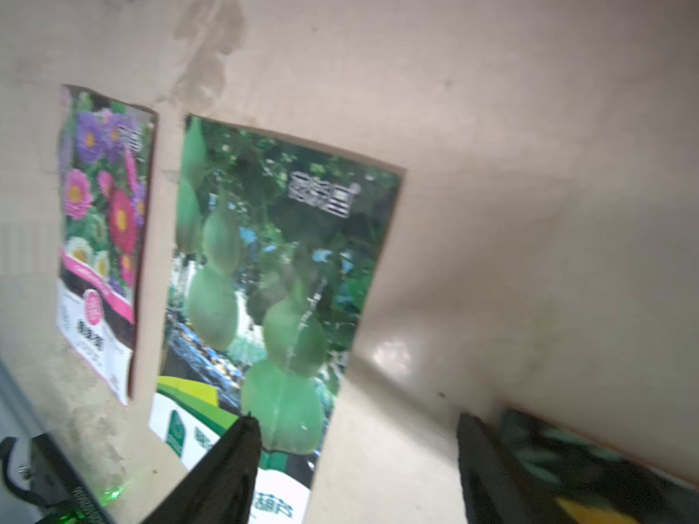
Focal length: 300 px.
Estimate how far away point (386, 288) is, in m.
0.108
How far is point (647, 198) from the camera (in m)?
0.074
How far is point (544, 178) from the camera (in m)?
0.083
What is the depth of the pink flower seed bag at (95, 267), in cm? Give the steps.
Actual size ≈ 17.3 cm
Edge pixels: (88, 362), (110, 98)
Apparent size = √((110 − 88)² + (362 − 98)²) = 265 px
Depth = focal length × actual size ÷ apparent size = 300 × 17.3 ÷ 265 = 19.6 cm
